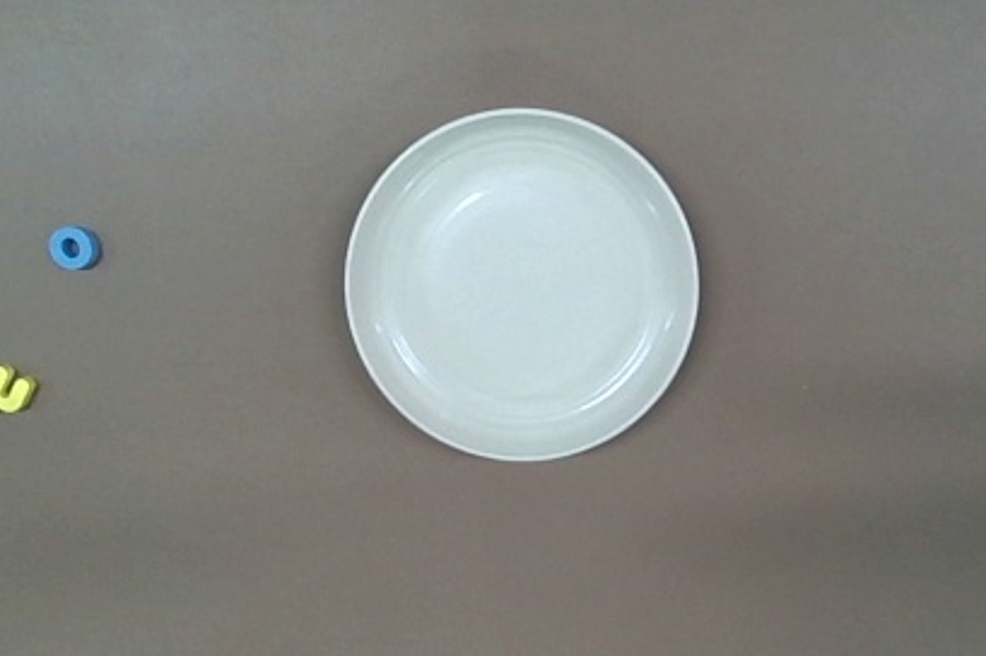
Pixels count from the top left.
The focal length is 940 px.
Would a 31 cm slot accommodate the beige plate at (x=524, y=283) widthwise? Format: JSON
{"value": true}
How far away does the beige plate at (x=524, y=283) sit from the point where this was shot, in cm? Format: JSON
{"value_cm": 54.3}
